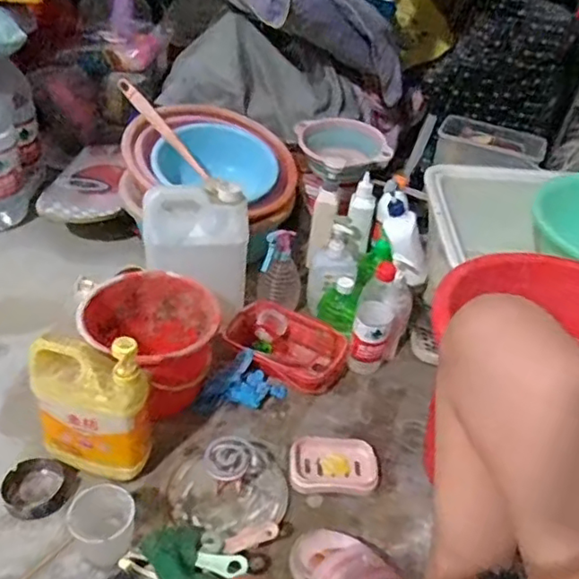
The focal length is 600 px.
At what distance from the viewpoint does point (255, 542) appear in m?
0.756

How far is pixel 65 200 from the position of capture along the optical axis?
1.240 m

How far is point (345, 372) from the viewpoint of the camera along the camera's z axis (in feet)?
3.507

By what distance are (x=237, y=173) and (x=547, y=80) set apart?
766mm

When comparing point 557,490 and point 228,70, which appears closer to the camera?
point 557,490

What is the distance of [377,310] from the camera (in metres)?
1.032

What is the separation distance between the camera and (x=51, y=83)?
1.577 m

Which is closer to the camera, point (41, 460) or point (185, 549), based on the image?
point (185, 549)

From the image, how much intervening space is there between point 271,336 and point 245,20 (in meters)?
0.749

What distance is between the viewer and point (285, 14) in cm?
120.9

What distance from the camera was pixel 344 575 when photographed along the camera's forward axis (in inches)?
27.89

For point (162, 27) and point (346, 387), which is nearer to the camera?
point (346, 387)

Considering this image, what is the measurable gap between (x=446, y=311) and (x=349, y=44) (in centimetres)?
82.1

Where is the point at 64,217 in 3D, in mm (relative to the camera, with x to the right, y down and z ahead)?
(-460, -147, 1217)

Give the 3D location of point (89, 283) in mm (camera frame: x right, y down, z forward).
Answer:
(-344, -10, 1024)

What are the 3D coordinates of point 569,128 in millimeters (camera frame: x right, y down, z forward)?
(658, -378, 1401)

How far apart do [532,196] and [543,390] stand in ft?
2.864

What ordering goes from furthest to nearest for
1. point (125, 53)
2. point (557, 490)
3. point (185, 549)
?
point (125, 53), point (185, 549), point (557, 490)

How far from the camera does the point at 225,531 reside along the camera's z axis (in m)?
0.799

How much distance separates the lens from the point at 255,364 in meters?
1.014

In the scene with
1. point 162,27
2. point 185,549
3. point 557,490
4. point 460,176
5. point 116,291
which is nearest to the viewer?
point 557,490

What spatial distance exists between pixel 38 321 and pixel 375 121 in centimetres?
95.7

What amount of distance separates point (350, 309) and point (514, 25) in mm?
798
